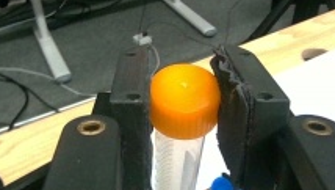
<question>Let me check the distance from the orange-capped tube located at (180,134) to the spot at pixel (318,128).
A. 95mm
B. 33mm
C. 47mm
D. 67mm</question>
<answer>B</answer>
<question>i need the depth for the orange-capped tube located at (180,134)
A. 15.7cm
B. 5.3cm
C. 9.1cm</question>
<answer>C</answer>
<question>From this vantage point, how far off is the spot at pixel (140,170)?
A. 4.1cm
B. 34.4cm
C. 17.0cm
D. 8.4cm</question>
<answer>D</answer>
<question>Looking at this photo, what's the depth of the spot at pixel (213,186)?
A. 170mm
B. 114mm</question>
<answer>A</answer>
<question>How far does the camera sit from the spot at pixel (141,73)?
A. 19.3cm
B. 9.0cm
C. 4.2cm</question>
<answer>B</answer>
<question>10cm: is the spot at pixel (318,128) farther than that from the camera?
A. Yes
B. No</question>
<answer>B</answer>
